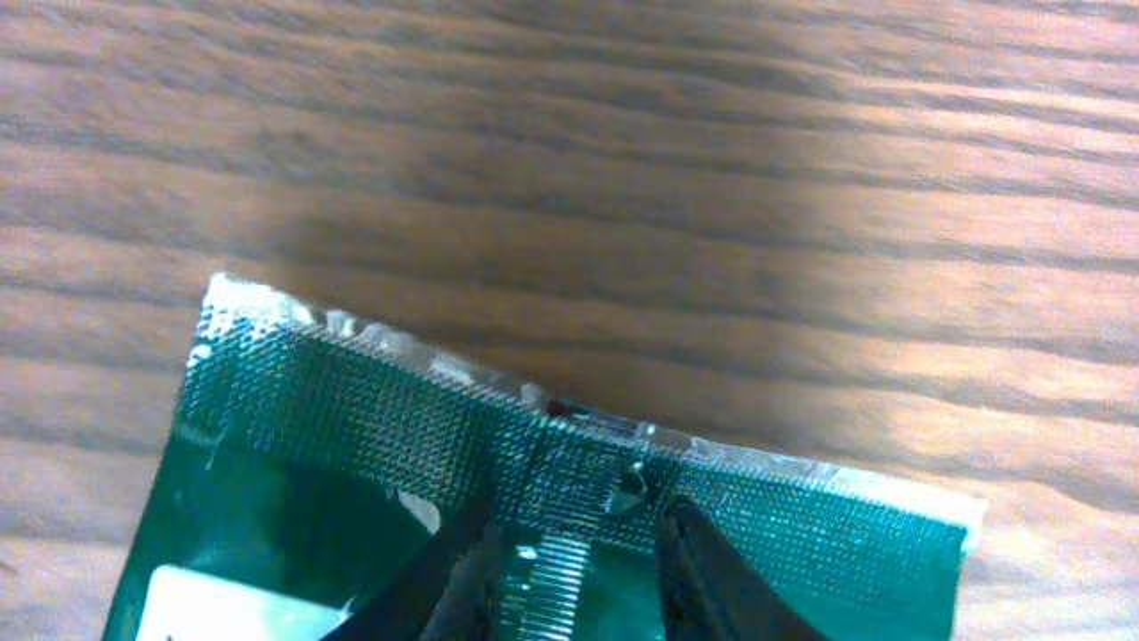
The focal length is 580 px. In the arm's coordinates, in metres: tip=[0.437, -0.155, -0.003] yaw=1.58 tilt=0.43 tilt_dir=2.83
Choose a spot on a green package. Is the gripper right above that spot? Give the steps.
Green package: at (346, 433)
Going straight down, the gripper lands at: (567, 522)
Offset right in the image ≈ -0.035 m
Offset up in the image ≈ 0.016 m
Image right, in the arm's axes = (cos(yaw), sin(yaw)) = (cos(1.58), sin(1.58)) = (-0.009, 1.000)
Image up, in the arm's axes = (-sin(yaw), cos(yaw)) = (-1.000, -0.009)
Move = offset right × image right + offset up × image up = -0.035 × (-0.009, 1.000) + 0.016 × (-1.000, -0.009) = (-0.016, -0.035) m
Target = tip + move = (0.437, -0.155) + (-0.016, -0.035) = (0.421, -0.190) m
Length of the move = √((-0.016)² + (-0.035)²) = 0.038 m
Lined up (within 0.02 m)? 0.038 ≥ 0.02, so no
